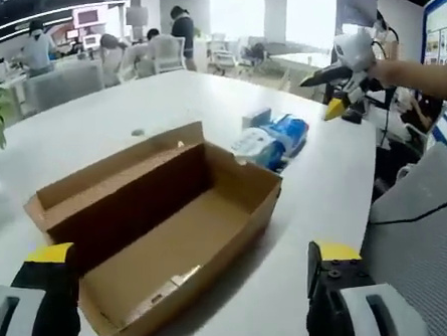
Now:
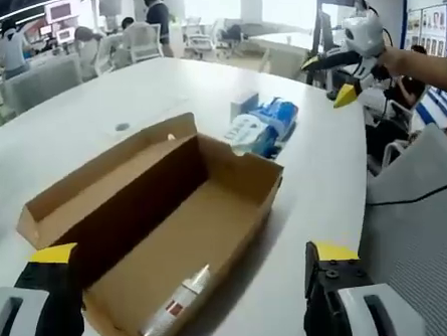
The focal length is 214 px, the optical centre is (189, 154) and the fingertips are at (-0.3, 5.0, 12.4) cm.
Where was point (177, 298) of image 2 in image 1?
[163, 292]
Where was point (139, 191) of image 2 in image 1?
[143, 191]
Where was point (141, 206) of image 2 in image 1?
[143, 204]
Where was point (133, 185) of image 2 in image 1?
[137, 184]
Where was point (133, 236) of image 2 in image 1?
[132, 232]
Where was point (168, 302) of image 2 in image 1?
[154, 295]
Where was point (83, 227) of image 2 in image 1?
[87, 216]
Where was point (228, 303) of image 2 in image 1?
[218, 302]
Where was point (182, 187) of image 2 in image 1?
[185, 191]
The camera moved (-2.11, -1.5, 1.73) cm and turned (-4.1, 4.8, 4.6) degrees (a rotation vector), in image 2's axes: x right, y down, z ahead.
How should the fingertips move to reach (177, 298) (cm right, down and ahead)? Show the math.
Same point in image 1: (163, 292)
Lens distortion: too large to triangulate
Depth by eye ≈ 19.8 cm
Right of the camera ≈ -1.4 cm
Down from the camera ≈ 16.1 cm
From the fingertips = (right, down, depth) - fingertips = (-1.4, 16.1, 19.8) - (-0.3, 5.0, 12.4) = (-1.1, 11.1, 7.4) cm
Would closing now pinch that exact spot? no
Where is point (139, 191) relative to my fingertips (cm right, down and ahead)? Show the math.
Same point in image 1: (143, 191)
Lens distortion: small
Corrected for the turn = (143, 191) rotated by (4.1, -4.8, -4.6) degrees = (127, 180)
Disparity in x = 127 - 139 = -12 px
Pixels from centre = 127 - 189 = -62 px
Depth = (focal length × move right - pixels from centre × move ahead) / disparity = (214 × (-2.11) - (-62) × 1.73) / (-12) = (-451.54 - (-107.26)) / (-12) = -344.28 / (-12) = 28.7 cm
Right of the camera ≈ -7.1 cm
Down from the camera ≈ 5.1 cm
From the fingertips = (right, down, depth) - fingertips = (-7.1, 5.1, 28.7) - (-0.3, 5.0, 12.4) = (-6.8, 0.1, 16.3) cm
Would closing now pinch that exact spot? no
